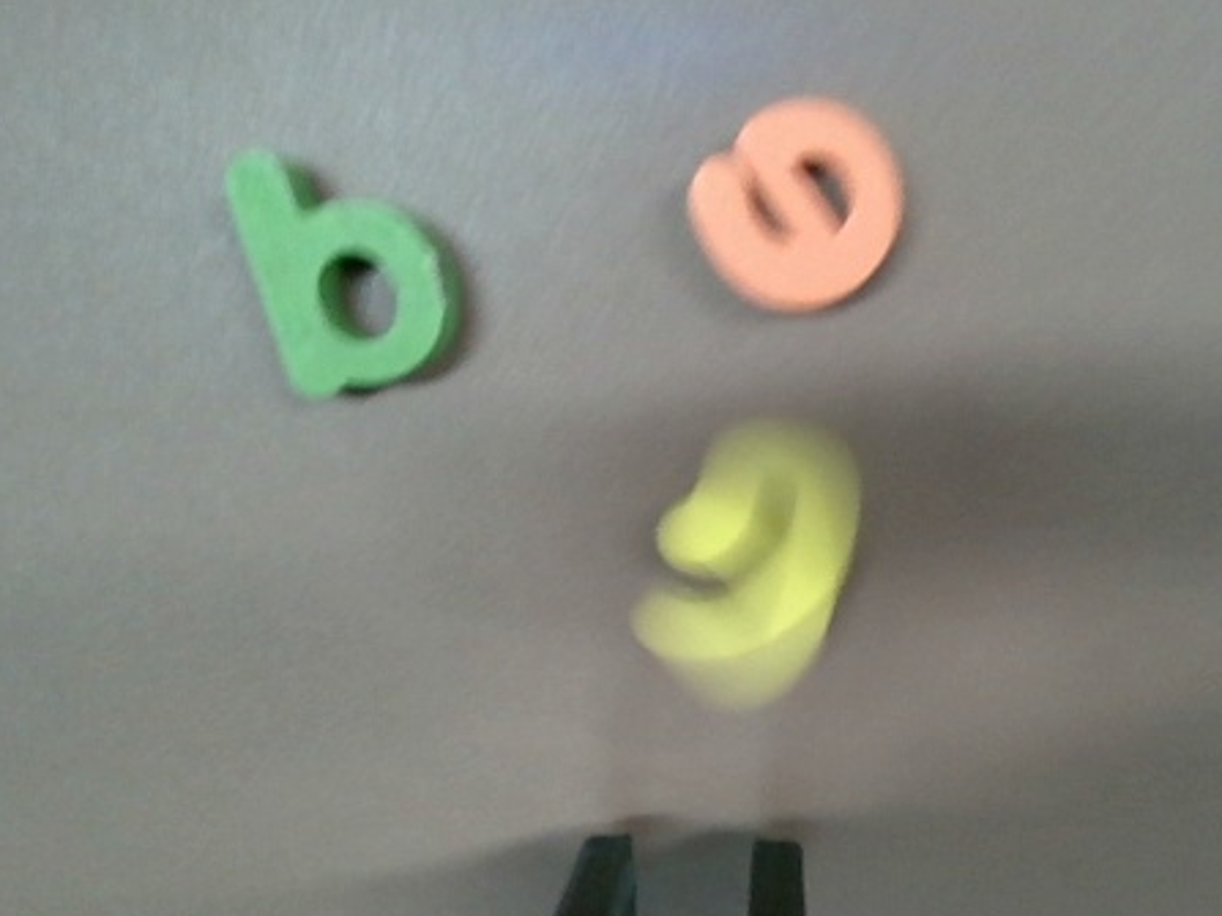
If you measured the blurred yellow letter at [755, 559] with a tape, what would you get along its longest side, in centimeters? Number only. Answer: 4.3
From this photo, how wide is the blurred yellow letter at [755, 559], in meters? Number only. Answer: 0.027
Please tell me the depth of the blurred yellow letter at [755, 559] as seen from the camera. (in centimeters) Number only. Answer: 15.2
